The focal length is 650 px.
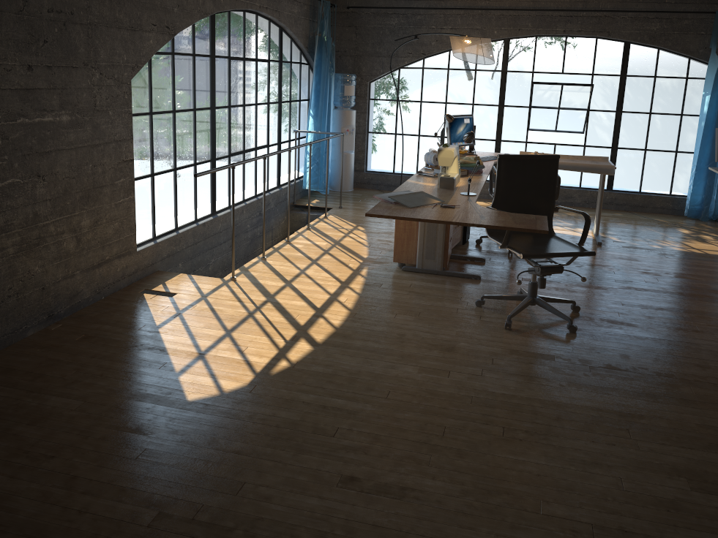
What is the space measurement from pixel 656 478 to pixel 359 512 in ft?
3.84

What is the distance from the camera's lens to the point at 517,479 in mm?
2524

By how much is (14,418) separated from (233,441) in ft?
3.12

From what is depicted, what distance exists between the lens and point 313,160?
7434 mm

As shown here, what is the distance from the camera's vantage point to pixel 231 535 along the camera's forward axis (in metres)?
2.18

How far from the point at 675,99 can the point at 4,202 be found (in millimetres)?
17555

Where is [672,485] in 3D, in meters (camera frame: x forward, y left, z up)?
(2.53, -1.18, -0.82)

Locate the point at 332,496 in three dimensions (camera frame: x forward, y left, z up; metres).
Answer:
(2.39, 0.09, -0.81)

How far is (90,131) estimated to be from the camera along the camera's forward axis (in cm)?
382

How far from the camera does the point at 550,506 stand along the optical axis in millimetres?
2381

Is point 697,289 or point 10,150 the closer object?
point 10,150

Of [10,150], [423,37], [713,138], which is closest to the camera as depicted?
[10,150]

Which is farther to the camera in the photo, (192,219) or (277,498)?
(192,219)

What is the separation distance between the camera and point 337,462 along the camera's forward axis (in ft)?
8.48

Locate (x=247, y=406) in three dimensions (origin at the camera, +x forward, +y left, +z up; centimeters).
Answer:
(296, 50, -61)

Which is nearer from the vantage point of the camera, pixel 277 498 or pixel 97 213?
pixel 277 498

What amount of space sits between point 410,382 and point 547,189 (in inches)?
69.0

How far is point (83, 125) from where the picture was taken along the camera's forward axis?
12.3 ft

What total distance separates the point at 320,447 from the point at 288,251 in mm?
2911

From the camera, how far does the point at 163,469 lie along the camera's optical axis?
2.49 meters

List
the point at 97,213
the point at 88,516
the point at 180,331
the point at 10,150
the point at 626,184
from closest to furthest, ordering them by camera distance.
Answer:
the point at 88,516
the point at 10,150
the point at 180,331
the point at 97,213
the point at 626,184

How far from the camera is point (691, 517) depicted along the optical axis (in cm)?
236

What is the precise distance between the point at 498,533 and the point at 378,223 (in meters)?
4.52
